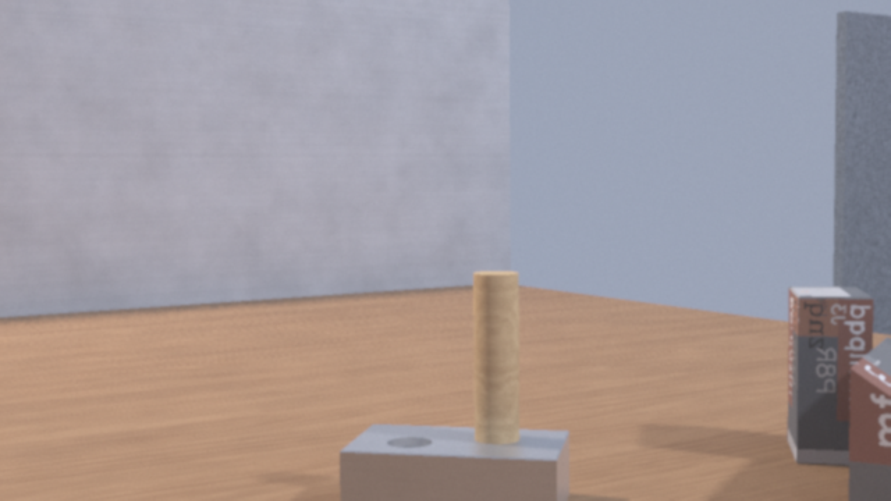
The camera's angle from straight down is 86 deg.
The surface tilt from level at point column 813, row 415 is 90 deg.
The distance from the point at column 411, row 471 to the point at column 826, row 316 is 19.6 centimeters.
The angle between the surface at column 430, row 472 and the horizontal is 90 deg.
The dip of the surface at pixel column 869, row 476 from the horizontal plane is 90 deg.
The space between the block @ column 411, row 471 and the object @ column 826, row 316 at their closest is 11.1 centimeters.
